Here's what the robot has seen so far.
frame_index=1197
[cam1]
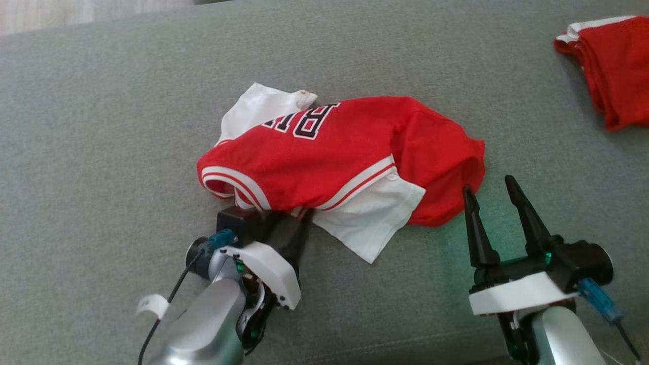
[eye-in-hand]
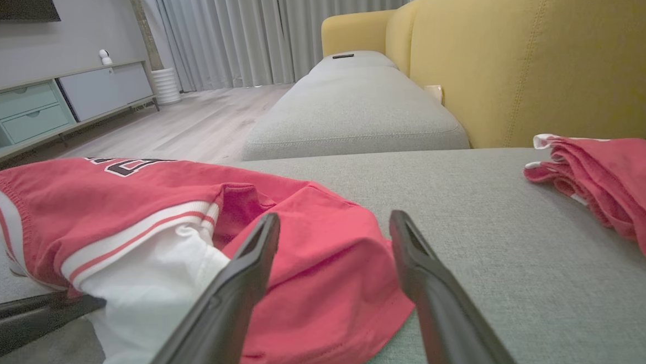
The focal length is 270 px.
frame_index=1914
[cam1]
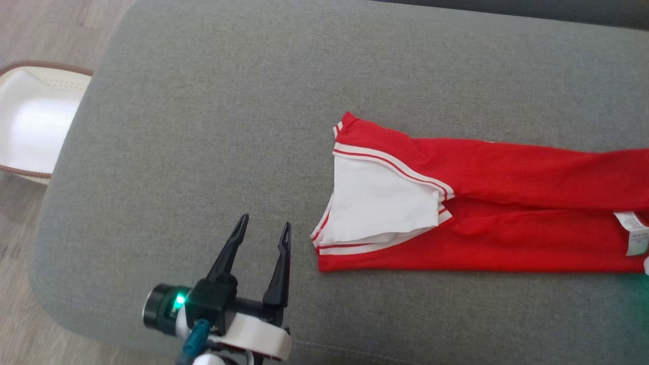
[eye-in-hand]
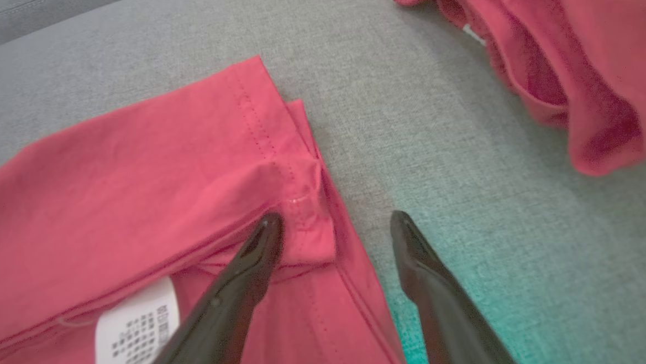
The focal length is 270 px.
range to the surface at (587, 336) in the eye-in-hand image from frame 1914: 8.2cm.
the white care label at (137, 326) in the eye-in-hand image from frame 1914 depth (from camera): 8.3cm.
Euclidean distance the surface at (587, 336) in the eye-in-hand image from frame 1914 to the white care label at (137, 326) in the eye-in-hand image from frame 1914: 14.8cm.
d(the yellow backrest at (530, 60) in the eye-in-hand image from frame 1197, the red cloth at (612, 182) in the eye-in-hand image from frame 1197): 37.2cm.
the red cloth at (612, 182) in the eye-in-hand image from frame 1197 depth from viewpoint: 19.9cm.
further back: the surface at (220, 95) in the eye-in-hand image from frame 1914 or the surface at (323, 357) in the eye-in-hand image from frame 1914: The surface at (220, 95) in the eye-in-hand image from frame 1914.
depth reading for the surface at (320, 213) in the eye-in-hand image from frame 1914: 10.1cm.
